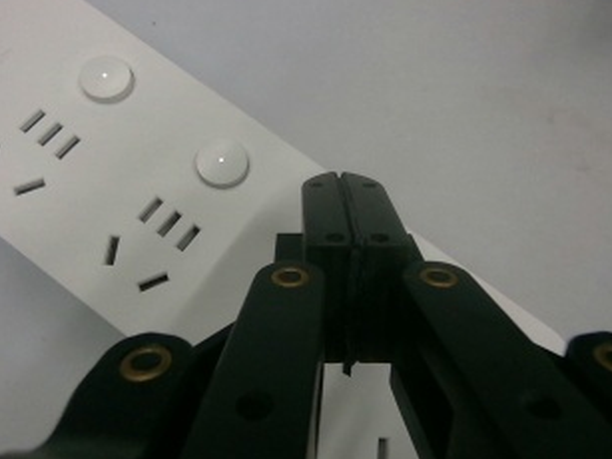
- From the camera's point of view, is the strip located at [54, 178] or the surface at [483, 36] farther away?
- The surface at [483, 36]
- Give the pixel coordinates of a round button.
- [222, 162]
